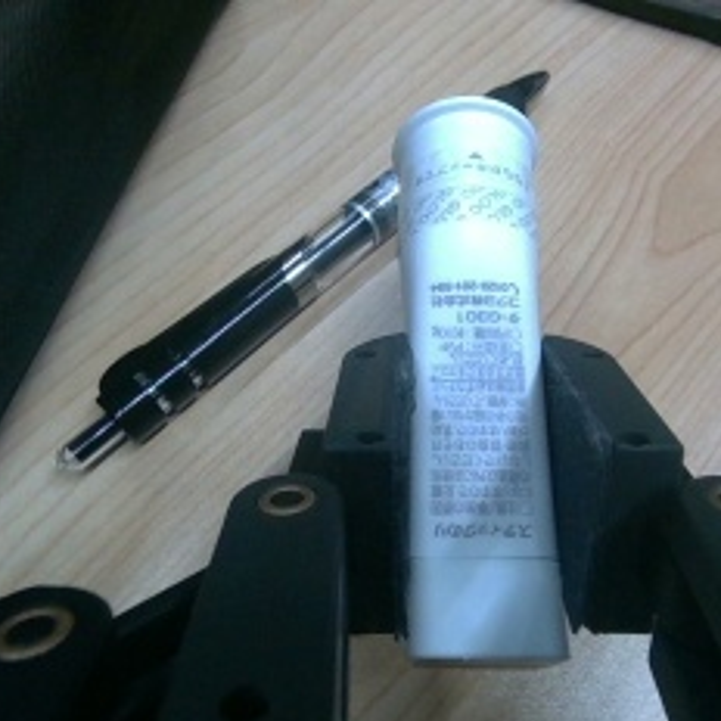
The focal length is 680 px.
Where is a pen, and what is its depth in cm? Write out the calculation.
Position in the image: (265, 303)
Opposite edges: (210, 300), (251, 350)
Apparent span = √((251 - 210)² + (350 - 300)²) = 65 px
Real span ≈ 1.3 cm
Distance = focal length × real span / apparent span = 680 × 1.3 / 65 = 13.6 cm
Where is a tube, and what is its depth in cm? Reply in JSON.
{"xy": [477, 374], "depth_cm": 9.7}
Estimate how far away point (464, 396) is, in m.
0.096
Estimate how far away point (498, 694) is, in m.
0.110
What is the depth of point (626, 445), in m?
0.074
